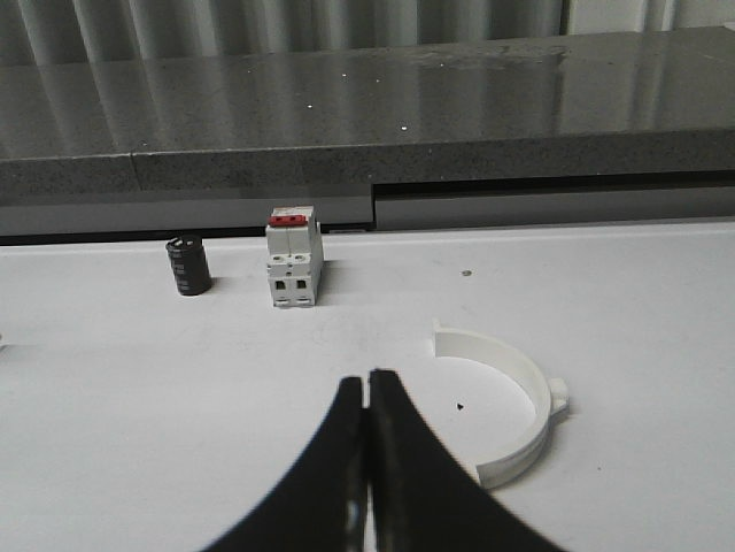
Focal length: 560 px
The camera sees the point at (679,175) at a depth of 0.553 m.
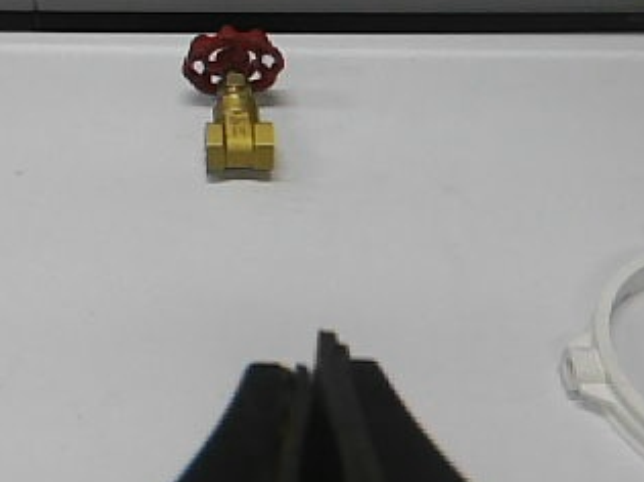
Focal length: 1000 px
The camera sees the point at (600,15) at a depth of 0.608 m.
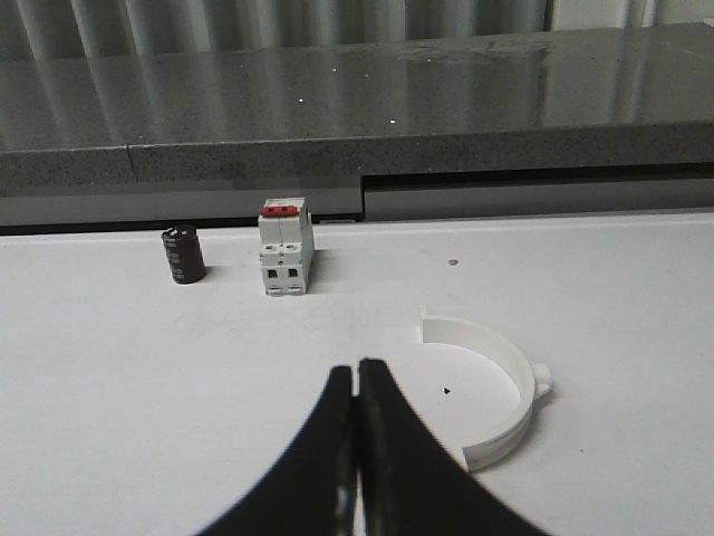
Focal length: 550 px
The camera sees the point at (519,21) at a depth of 0.984 m.
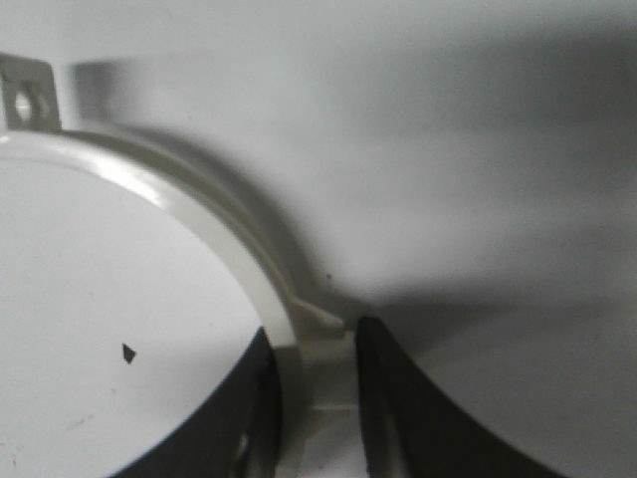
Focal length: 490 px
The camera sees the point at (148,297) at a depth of 0.135 m.
